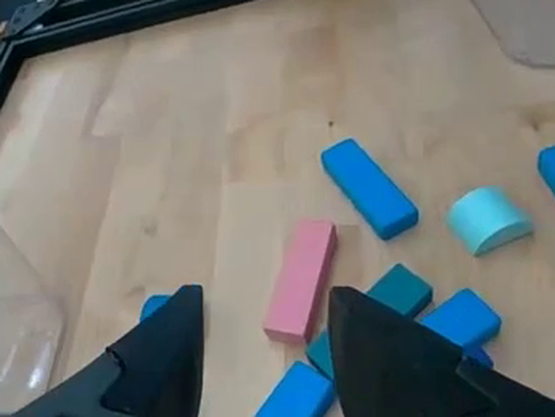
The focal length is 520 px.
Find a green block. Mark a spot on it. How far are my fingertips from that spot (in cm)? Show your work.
Where the fingertips would meet: at (269, 317), depth ≈ 11.0 cm
Green block: at (401, 290), depth ≈ 27.8 cm
Ahead = object depth - fingertip depth = 27.8 - 11.0 = 16.8 cm
Right of the fingertips ≈ 8.6 cm
Down from the fingertips ≈ 1.5 cm
Total distance = sqrt(ahead^2 + right^2 + down^2) = sqrt(16.8^2 + 8.6^2 + 1.5^2) = 18.9 cm
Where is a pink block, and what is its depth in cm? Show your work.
Position in the image: (311, 247)
Edge pixels: (278, 273), (320, 286)
Apparent span = sqrt((320 - 278)^2 + (286 - 273)^2) = 44 px
True span ≈ 2.5 cm
Distance = focal length * true span / apparent span = 520 * 2.5 / 44 = 29.5 cm
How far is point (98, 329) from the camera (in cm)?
34.1
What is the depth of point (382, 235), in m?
0.310
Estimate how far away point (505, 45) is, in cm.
37.3
